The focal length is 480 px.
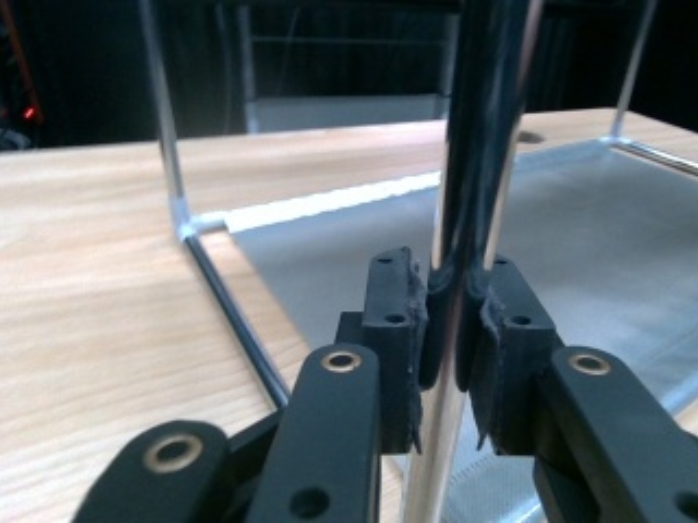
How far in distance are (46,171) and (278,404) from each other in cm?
33.3

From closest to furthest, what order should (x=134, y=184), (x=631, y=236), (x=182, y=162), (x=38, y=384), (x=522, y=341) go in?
(x=522, y=341) → (x=38, y=384) → (x=631, y=236) → (x=134, y=184) → (x=182, y=162)

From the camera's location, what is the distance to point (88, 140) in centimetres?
165.4

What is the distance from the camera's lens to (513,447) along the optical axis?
78 mm

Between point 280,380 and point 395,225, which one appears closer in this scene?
point 280,380

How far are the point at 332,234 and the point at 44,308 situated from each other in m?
0.169

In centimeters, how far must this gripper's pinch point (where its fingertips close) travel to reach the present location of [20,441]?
17.5

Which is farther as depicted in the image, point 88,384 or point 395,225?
point 395,225

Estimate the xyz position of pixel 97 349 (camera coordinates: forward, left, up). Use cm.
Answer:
(23.4, 11.8, -4.2)

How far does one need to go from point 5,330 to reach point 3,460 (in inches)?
3.31

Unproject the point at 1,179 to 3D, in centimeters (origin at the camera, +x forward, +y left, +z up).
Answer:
(39.8, 27.2, 6.4)

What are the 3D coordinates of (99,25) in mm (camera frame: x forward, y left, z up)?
(1462, 729, 697)

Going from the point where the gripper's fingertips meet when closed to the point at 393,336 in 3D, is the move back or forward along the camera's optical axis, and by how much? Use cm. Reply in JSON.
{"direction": "back", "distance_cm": 3.5}

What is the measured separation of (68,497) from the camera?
0.171 metres

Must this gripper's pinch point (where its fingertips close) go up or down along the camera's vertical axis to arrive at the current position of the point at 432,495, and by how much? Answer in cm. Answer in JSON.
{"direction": "down", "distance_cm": 4.2}

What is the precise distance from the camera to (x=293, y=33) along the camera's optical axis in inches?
69.95

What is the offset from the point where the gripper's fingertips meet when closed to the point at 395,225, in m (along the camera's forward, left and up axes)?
(0.232, -0.014, 0.034)

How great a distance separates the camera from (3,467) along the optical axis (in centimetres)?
18.2

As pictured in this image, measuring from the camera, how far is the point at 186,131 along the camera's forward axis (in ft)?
5.754

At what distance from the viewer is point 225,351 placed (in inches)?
9.15

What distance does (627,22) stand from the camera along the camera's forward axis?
127.5 cm

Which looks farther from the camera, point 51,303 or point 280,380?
point 51,303

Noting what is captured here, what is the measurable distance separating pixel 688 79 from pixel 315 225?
1397 mm

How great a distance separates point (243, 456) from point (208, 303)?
0.208 meters

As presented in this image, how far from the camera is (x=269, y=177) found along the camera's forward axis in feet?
1.359

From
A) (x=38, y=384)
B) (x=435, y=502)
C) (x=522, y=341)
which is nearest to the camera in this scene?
(x=522, y=341)

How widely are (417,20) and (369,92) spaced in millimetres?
324
